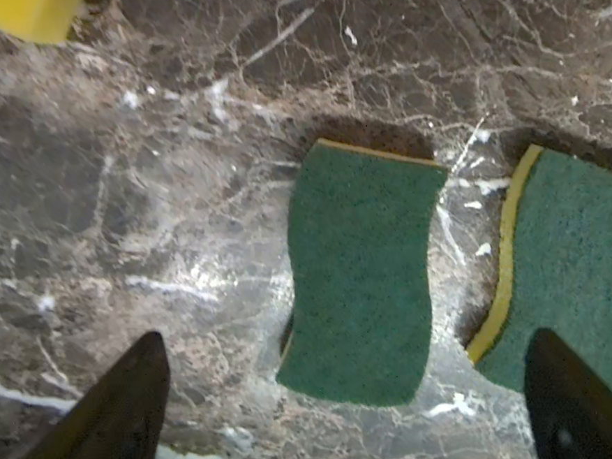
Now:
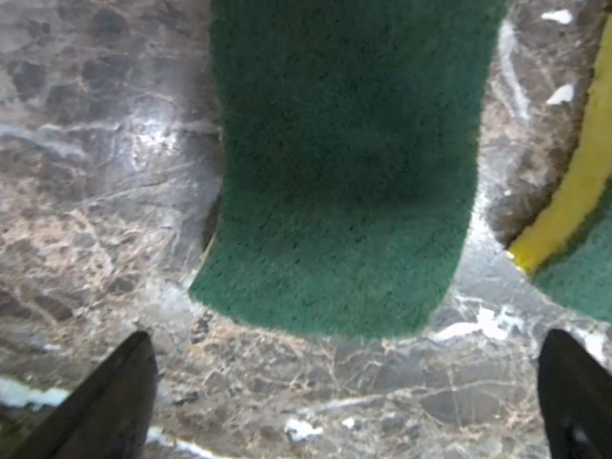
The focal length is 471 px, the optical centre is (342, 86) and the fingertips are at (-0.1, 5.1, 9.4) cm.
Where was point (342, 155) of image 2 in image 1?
[355, 295]
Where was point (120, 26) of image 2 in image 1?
[238, 227]
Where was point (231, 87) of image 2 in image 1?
[298, 262]
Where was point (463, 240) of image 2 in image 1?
[428, 341]
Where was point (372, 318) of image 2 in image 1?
[380, 392]
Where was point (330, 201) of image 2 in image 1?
[350, 320]
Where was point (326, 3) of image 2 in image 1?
[343, 219]
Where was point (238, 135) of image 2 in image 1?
[301, 287]
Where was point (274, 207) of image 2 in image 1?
[321, 324]
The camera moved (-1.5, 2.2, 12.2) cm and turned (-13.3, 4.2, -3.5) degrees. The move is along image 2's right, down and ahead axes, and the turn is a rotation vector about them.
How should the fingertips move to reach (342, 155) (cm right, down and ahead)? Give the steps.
Same point in image 1: (355, 295)
Lens distortion: small
Without the rotation = (355, 295) rotated by (13.3, -4.2, 3.5) degrees = (312, 174)
Parallax in x = 312 - 342 = -30 px
Pixels from centre = 312 - 342 = -30 px
Depth = (focal length * move right - pixels from centre * move ahead) / parallax = (471 * (-1.5) - (-30) * 12.2) / (-30) = (-706.5 - (-366)) / (-30) = -340.5 / (-30) = 11.3 cm
Right of the camera ≈ 0.0 cm
Down from the camera ≈ 1.5 cm
From the fingertips = (right, down, depth) - fingertips = (0.0, 1.5, 11.3) - (-0.1, 5.1, 9.4) = (0.1, -3.6, 1.9) cm
Between the fingers? no
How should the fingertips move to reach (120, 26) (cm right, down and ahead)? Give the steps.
Same point in image 1: (238, 227)
Lens distortion: small, but non-square pixels can throw off triangulation
Estimated depth ≈ 12.5 cm
Right of the camera = (x - centre x) * depth / focal length = (120 - 342) * 12.5 / 471 = -5.9 cm
Down from the camera = (y - centre y) * depth / focal length = (26 - 86) * 12.5 / 471 = -1.6 cm
From the fingertips = (right, down, depth) - fingertips = (-5.9, -1.6, 12.5) - (-0.1, 5.1, 9.4) = (-5.8, -6.7, 3.1) cm
Between the fingers? no
